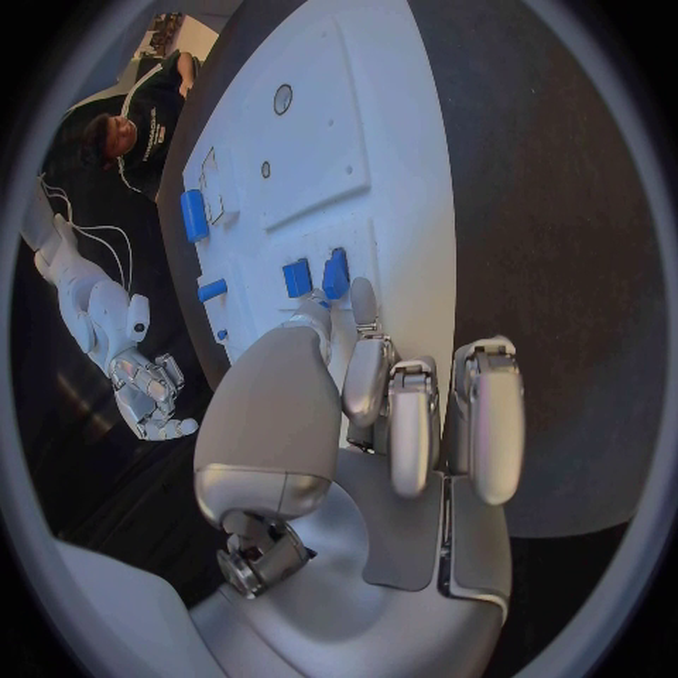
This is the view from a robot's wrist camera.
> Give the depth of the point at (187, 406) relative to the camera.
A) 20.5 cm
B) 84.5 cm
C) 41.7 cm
B
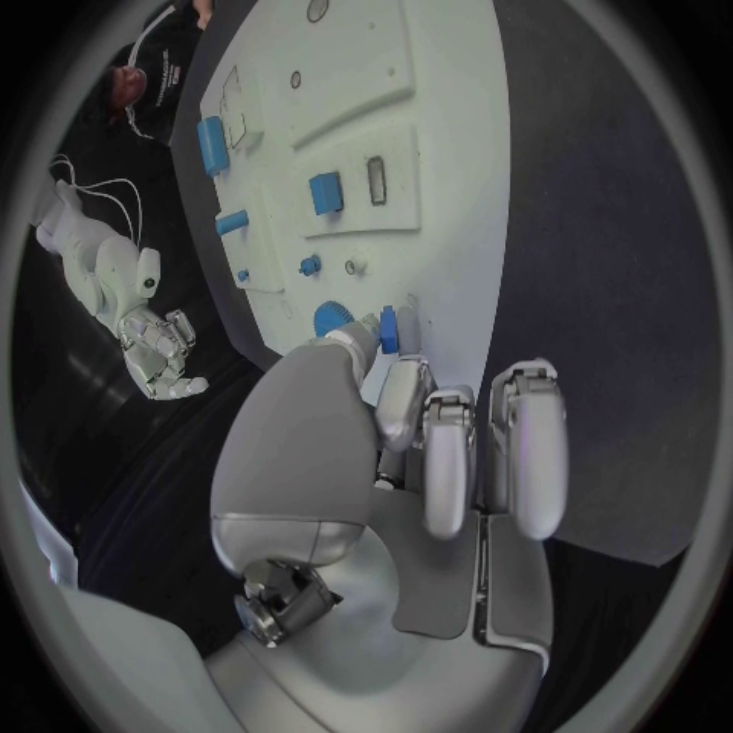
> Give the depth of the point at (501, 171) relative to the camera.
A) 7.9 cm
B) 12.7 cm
A
